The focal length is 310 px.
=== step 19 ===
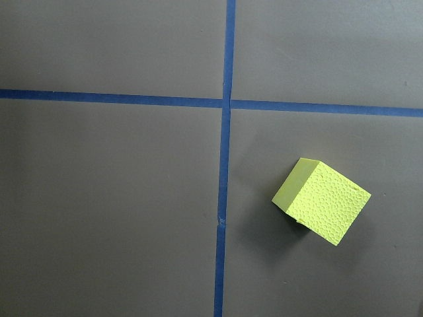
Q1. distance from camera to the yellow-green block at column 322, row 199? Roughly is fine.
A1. 293 mm

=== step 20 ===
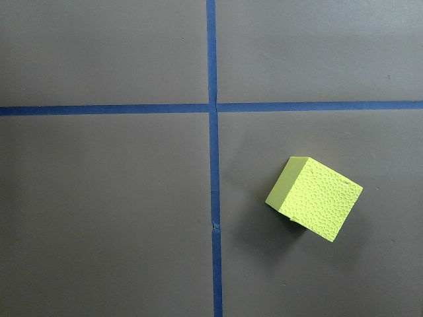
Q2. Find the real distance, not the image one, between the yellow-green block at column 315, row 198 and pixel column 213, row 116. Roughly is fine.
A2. 140 mm

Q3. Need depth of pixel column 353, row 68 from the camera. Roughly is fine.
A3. 353 mm

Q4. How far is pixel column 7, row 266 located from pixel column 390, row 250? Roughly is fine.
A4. 432 mm

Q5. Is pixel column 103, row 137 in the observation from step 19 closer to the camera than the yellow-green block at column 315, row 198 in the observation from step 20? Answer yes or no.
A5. no

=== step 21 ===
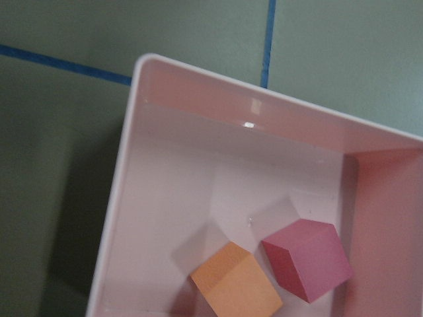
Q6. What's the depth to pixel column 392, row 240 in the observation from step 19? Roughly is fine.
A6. 362 mm

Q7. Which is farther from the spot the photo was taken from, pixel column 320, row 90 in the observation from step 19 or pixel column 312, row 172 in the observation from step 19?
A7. pixel column 320, row 90 in the observation from step 19

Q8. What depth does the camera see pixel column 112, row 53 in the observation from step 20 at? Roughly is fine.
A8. 337 mm

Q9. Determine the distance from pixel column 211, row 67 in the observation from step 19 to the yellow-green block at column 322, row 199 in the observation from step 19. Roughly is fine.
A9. 182 mm

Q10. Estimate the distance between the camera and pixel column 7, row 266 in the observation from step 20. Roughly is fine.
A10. 333 mm

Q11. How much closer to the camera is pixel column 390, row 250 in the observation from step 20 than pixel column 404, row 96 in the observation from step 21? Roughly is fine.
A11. 109 mm

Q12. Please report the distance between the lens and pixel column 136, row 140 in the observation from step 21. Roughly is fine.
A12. 338 mm

